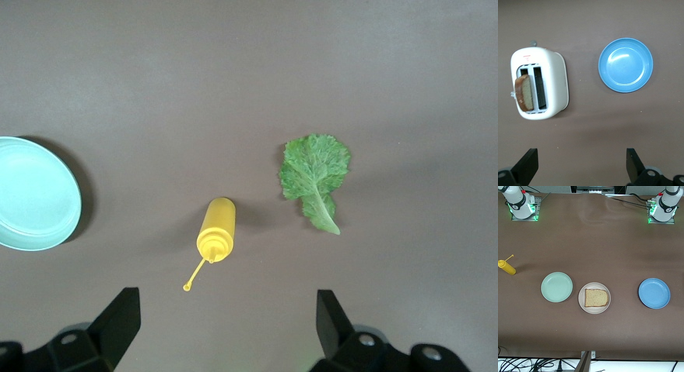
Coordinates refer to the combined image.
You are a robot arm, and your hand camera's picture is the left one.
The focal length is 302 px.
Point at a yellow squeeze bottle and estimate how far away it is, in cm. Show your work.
Pixel: (216, 232)
Edge pixels: (197, 242), (231, 251)
Span in the image = √((231 − 197)² + (251 − 242)²) = 35 px
Actual span ≈ 4.6 cm
Distance from the camera = focal length × actual span ÷ span in the image = 302 × 4.6 ÷ 35 = 39.7 cm
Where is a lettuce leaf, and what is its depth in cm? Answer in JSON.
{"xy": [314, 175], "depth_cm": 48.6}
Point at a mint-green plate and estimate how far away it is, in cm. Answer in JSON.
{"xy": [31, 195], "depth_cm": 51.1}
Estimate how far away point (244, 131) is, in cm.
48.9
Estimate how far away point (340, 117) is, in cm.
48.3
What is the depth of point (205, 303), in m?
0.58
